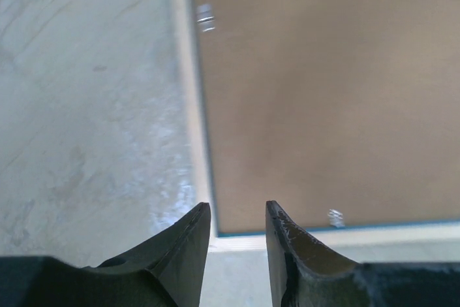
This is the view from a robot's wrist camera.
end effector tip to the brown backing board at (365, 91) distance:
6.8 inches
